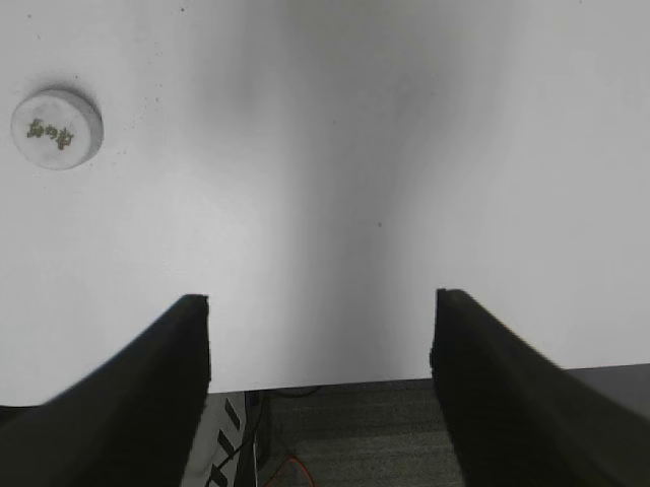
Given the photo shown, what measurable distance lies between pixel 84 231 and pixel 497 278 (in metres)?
0.188

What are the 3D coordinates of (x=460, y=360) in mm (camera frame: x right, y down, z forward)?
(27, 27, 100)

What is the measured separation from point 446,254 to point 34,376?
7.99 inches

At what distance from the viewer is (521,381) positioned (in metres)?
0.079

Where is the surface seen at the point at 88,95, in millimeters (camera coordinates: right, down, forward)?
(-91, -49, 192)

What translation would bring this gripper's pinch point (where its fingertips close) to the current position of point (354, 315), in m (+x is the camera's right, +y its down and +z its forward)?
(0.014, 0.019, 0.120)

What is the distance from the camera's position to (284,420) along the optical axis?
3.506ft

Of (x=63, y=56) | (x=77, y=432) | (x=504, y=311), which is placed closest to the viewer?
(x=77, y=432)

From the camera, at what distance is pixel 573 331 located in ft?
0.840

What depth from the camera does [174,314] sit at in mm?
103

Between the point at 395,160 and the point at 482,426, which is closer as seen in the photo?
the point at 482,426

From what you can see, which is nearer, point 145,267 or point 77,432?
point 77,432

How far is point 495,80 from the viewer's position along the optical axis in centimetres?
20.3

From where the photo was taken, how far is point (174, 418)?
96 millimetres

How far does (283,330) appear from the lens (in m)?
0.241

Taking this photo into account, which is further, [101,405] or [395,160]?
[395,160]

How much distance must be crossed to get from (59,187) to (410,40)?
0.153m

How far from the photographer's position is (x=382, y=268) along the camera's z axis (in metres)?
0.233

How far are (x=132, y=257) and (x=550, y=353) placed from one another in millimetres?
212

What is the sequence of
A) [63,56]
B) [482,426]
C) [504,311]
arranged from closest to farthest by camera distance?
[482,426] < [63,56] < [504,311]

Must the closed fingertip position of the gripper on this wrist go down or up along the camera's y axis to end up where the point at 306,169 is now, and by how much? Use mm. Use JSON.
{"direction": "up", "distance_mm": 49}

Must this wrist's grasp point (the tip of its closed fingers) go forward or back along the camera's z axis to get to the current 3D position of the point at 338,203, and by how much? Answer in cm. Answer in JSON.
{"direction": "forward", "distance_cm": 9.7}

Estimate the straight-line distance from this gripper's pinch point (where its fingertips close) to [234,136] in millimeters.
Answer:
109

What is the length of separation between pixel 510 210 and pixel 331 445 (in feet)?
3.335

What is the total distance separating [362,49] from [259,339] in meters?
0.141

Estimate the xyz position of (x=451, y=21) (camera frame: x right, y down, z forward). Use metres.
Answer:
(0.048, -0.078, 0.193)

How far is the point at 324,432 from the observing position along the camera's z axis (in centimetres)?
109.5
